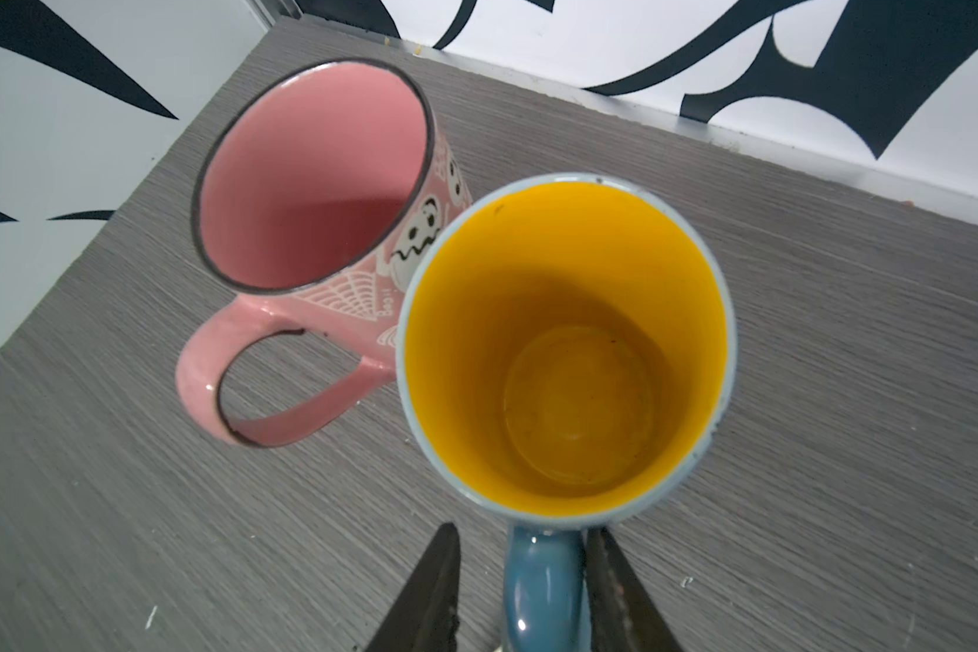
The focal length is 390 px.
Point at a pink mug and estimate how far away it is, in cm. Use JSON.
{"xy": [309, 176], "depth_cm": 16.2}
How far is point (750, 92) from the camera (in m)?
0.246
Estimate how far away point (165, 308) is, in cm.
27.7
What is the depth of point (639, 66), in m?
0.270
